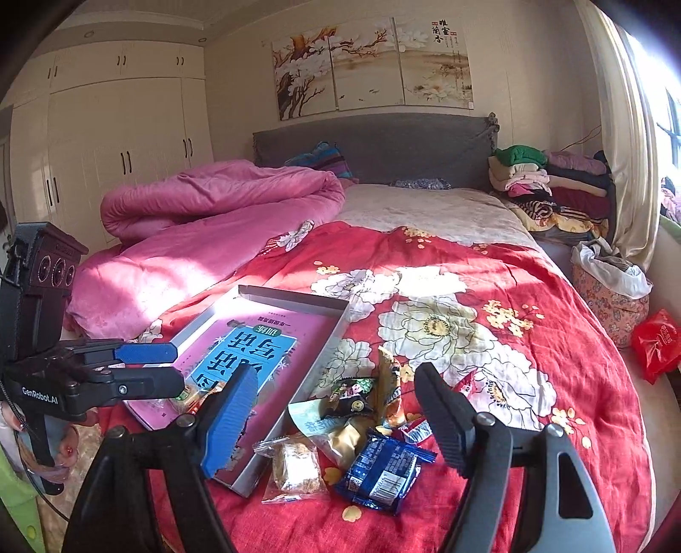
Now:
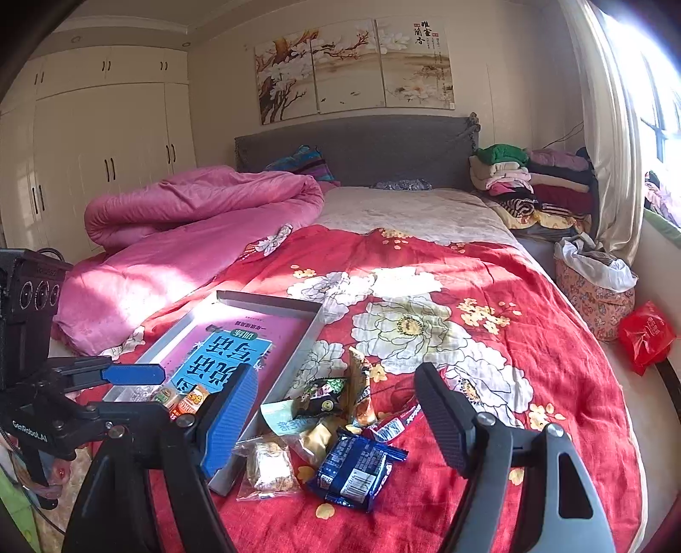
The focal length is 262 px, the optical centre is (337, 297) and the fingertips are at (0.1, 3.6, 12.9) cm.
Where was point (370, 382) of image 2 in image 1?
[400, 382]
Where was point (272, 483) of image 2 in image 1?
[300, 485]
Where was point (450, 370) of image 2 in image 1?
[478, 372]
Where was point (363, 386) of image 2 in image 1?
[394, 387]
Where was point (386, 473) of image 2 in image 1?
[415, 475]
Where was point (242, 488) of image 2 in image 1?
[268, 491]
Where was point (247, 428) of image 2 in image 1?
[273, 428]
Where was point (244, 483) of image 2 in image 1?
[270, 485]
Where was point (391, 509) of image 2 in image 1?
[418, 512]
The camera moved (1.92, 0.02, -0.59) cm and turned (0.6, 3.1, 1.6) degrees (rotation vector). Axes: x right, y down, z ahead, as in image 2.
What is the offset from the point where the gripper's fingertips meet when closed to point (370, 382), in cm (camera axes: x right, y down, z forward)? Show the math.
Same point in image 1: (400, 382)
Lens distortion: small
Corrected for the turn = (400, 382) rotated by (-0.6, -3.1, -1.6) degrees = (388, 382)
Shift in x = 388 - 370 = 18 px
Pixels from centre = 388 - 337 = 51 px
Depth = (focal length * move right - pixels from centre * move ahead) / shift = (262 * 1.92 - 51 * (-0.59)) / 18 = (503.04 - (-30.09)) / 18 = 533.13 / 18 = 29.6 cm
Right of the camera ~ 3.9 cm
Down from the camera ~ 10.0 cm
From the fingertips = (right, down, depth) - fingertips = (3.9, 10.0, 29.6) - (0.1, 3.6, 12.9) = (3.8, 6.4, 16.7) cm
Between the fingers? no
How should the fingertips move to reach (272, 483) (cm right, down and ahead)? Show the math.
Same point in image 1: (300, 485)
Lens distortion: too large to triangulate
Depth by eye ~ 17.7 cm
Right of the camera ~ -5.5 cm
Down from the camera ~ 15.8 cm
From the fingertips = (right, down, depth) - fingertips = (-5.5, 15.8, 17.7) - (0.1, 3.6, 12.9) = (-5.6, 12.2, 4.8) cm
Between the fingers? no
